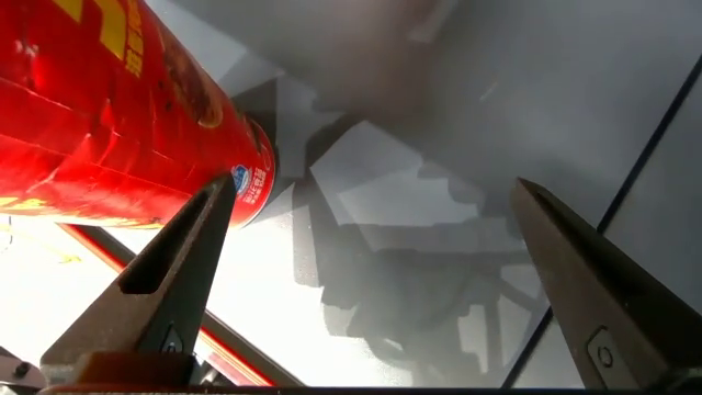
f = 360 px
Input: What is the distance between the camera and the surface at <672, 245>? Round it.
Output: 18 cm
Input: Quick one: depth of the can near <121, 121>? Round it.
Output: 8 cm
Input: Estimate the distance from the camera to the surface at <678, 53>. Round it.
Output: 20 cm
Input: the surface at <326, 27> or the surface at <516, 339> nearer to camera
Output: the surface at <516, 339>
Input: How much distance separates the camera from the surface at <674, 160>? Round it.
Output: 19 cm
Input: The surface at <674, 123> is how far from the camera? Round it.
Output: 19 cm
Input: Give the depth of the surface at <641, 79> relative to the camera. Round it.
Output: 19 cm
Input: Straight-line distance, the can near <121, 121> to the surface at <674, 160>? Round it.
Output: 24 cm
